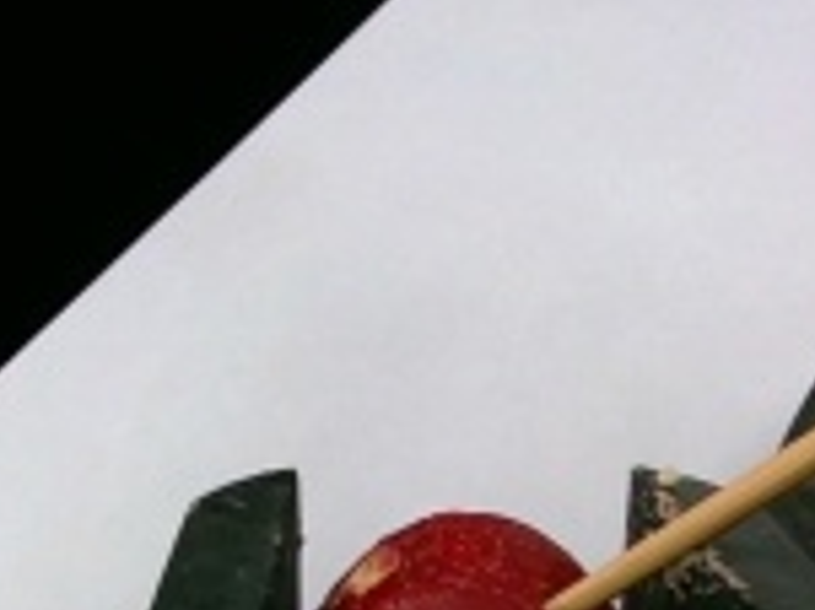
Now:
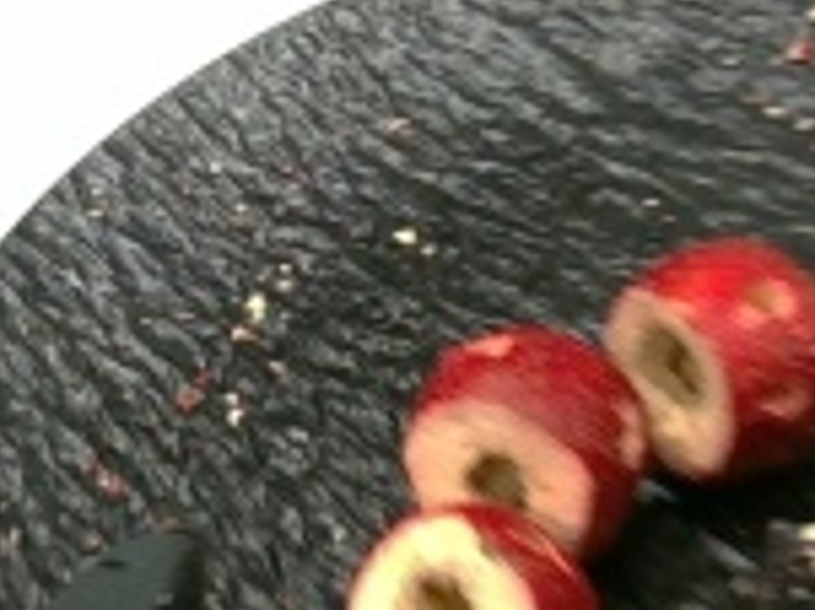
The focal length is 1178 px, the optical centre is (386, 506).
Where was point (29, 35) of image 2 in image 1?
[679, 120]
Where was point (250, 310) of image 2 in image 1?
out of view
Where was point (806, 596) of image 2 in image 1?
on the gripper
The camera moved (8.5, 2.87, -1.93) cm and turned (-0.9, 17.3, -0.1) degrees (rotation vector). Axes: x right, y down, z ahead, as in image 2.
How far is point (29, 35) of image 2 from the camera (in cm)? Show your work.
Same point in image 1: (679, 120)
Lens distortion: small
Without the rotation = (679, 120) rotated by (0.9, -17.3, 0.1) degrees = (319, 111)
Parallax in x = 319 - 29 = 290 px
Pixels from centre = 319 - 386 = -67 px
Depth = (focal length * move right - pixels from centre * move ahead) / parallax = (1178 * 8.5 - (-67) * (-1.93)) / 290 = (10013 - 129.31) / 290 = 9883.69 / 290 = 34.1 cm
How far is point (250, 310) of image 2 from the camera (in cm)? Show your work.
Same point in image 1: out of view, so can't triangulate
Depth ~ 21.1 cm
